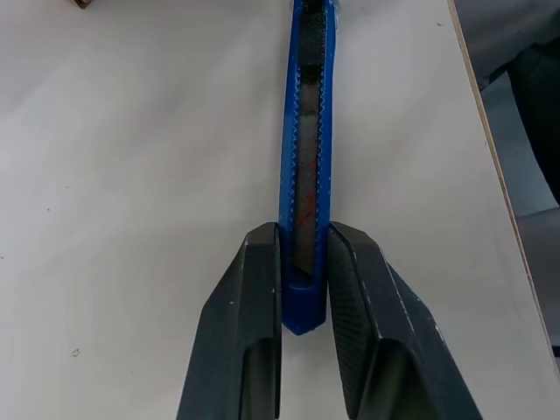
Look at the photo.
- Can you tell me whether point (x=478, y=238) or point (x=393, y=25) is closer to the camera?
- Point (x=478, y=238).
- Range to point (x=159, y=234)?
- 110 mm.
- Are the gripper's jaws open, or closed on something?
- The jaws are closed on an object.
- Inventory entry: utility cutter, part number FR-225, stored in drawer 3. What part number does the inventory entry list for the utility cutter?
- The listed part number is FR-225.
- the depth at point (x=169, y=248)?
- 108 mm.
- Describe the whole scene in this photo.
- Two dark gripper fingers hold the end of a blue cutter above a pale tabletop with a few small marks. The table's edge runs down the right side, with dark material beyond it. Part of a small brown object shows at the top left.
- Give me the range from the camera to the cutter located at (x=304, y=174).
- 100 mm.
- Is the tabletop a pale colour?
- Yes, the tabletop is pale.
